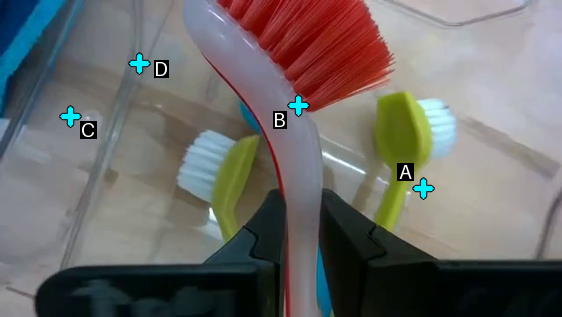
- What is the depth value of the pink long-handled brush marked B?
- Seen from the camera, the pink long-handled brush marked B lies at a depth of 10.2 cm.
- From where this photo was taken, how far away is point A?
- Point A has a depth from the camera of 19.7 cm.
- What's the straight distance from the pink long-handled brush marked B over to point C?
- Measured point to point, the pink long-handled brush marked B and point C are 15.0 cm apart.
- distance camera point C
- The z-distance from the camera to point C is 17.0 cm.
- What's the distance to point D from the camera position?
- In this image, the depth of point D is roughly 17.5 cm.
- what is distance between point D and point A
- distance from point D to point A is roughly 20.4 cm
